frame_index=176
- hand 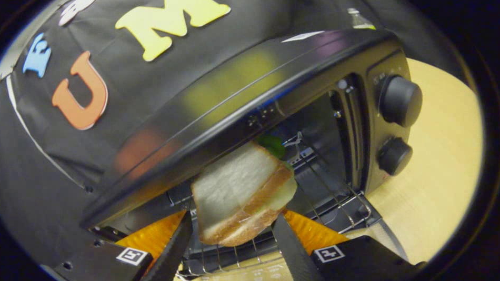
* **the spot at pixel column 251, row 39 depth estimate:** 443 mm
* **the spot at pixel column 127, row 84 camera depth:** 423 mm
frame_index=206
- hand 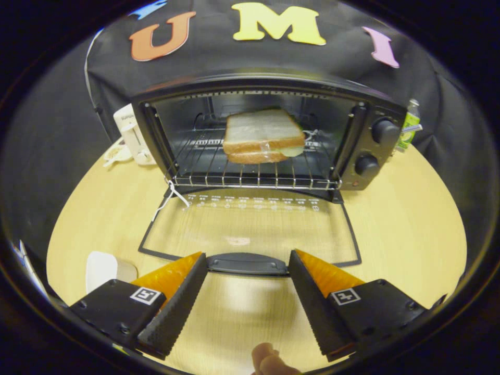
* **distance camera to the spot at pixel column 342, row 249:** 209 mm
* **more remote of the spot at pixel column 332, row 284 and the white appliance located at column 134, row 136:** The white appliance located at column 134, row 136
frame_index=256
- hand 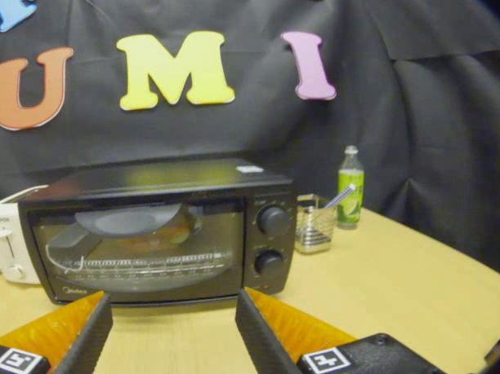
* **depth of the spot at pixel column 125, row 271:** 255 mm
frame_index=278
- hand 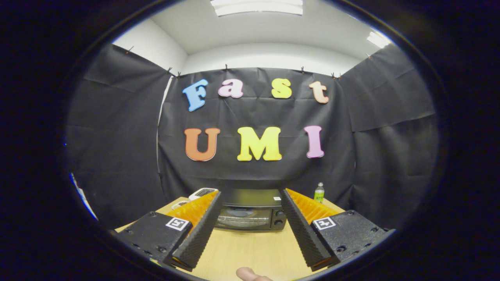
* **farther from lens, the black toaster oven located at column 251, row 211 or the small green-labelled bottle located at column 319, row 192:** The small green-labelled bottle
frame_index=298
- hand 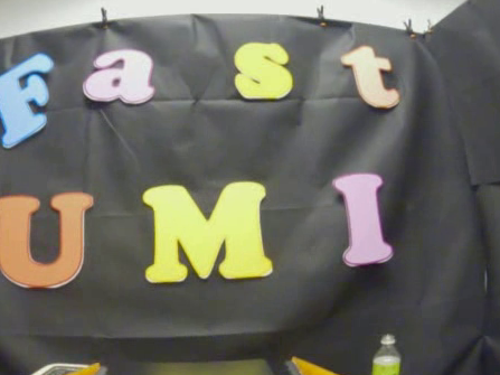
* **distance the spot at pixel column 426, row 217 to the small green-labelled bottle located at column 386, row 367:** 600 mm
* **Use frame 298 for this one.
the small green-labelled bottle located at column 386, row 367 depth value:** 616 mm
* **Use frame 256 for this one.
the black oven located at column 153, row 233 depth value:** 251 mm
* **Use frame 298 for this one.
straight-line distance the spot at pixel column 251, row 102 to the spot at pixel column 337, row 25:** 629 mm
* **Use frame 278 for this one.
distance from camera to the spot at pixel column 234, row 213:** 400 mm
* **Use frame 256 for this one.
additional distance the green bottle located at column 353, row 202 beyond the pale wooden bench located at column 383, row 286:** 234 mm
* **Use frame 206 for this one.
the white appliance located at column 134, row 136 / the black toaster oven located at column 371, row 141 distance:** 420 mm
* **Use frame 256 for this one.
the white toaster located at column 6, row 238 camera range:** 271 mm
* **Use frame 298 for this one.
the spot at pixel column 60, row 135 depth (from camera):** 993 mm
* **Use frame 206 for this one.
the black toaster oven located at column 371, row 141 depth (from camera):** 170 mm
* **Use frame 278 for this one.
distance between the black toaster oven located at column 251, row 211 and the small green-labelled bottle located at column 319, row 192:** 438 mm
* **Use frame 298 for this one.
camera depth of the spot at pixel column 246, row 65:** 1181 mm
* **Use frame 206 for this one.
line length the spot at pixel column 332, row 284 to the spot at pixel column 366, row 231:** 200 mm
